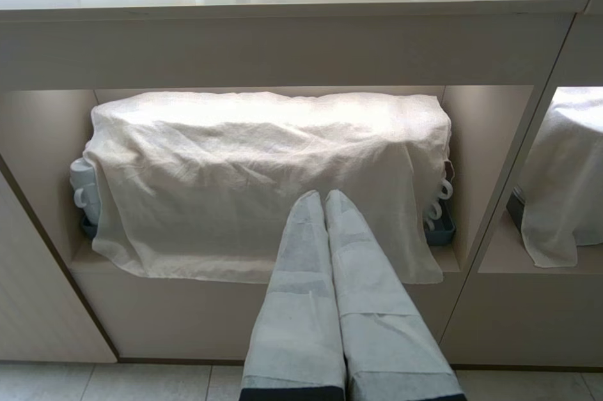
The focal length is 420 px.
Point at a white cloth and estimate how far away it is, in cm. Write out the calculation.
Position in the image: (208, 159)
Edges: (98, 186), (439, 189)
Span in the image = sqrt((439 - 98)^2 + (189 - 186)^2) = 341 px
Actual span ≈ 67.4 cm
Distance from the camera = focal length * actual span / span in the image = 420 * 67.4 / 341 = 83.0 cm
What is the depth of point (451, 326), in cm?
96.4
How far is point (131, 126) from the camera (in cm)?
85.6
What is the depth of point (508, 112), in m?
0.63
